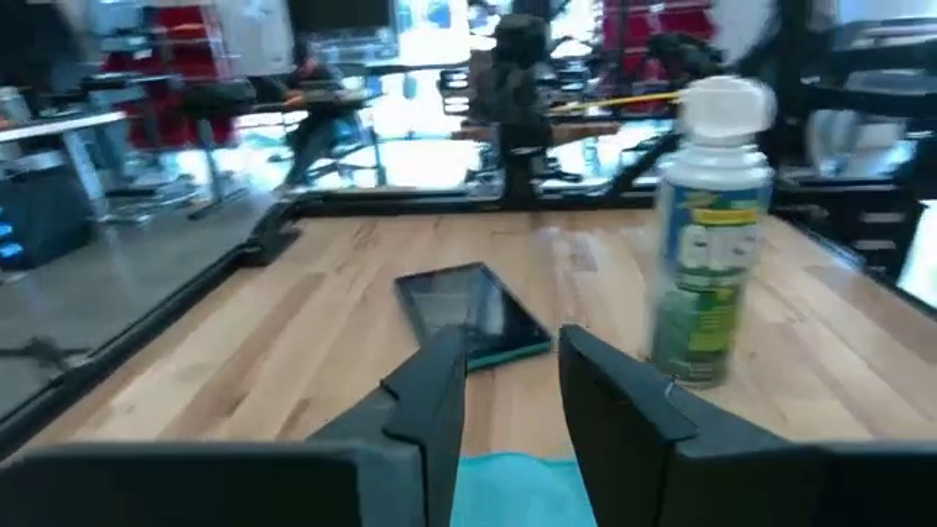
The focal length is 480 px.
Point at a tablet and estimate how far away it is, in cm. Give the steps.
Position in the image: (460, 297)
Edge pixels: (414, 329), (521, 303)
Apparent size = sqrt((521 - 414)^2 + (329 - 303)^2) = 110 px
True size ≈ 11.2 cm
Depth = focal length * true size / apparent size = 480 * 11.2 / 110 = 48.9 cm
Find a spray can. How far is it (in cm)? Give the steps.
Position in the image: (713, 191)
Edge pixels: (661, 225), (759, 236)
Apparent size = sqrt((759 - 661)^2 + (236 - 225)^2) = 99 px
True size ≈ 6.1 cm
Depth = focal length * true size / apparent size = 480 * 6.1 / 99 = 29.6 cm
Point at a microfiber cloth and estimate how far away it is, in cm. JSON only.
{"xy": [519, 491], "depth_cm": 27.7}
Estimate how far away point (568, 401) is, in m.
0.095
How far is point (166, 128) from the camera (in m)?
3.580
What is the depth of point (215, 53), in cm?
337.5
